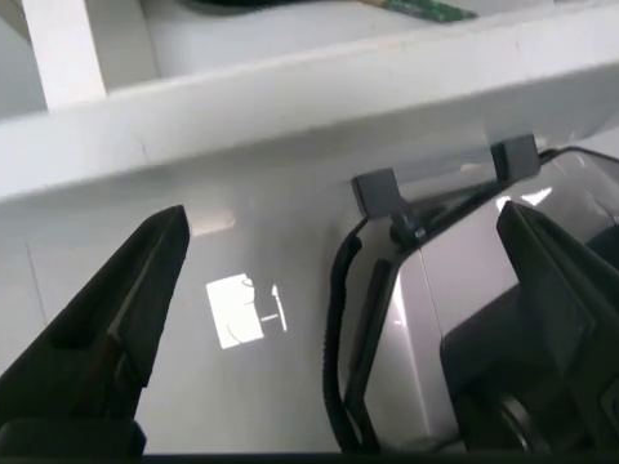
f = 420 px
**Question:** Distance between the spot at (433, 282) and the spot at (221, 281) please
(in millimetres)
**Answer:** 363 mm

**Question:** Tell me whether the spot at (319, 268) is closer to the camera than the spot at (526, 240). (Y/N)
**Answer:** N

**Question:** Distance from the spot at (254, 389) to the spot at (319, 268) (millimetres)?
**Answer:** 224 mm

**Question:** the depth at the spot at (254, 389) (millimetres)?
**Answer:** 681 mm

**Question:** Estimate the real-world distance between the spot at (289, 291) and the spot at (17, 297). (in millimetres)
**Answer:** 413 mm

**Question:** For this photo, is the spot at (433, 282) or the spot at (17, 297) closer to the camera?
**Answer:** The spot at (433, 282)

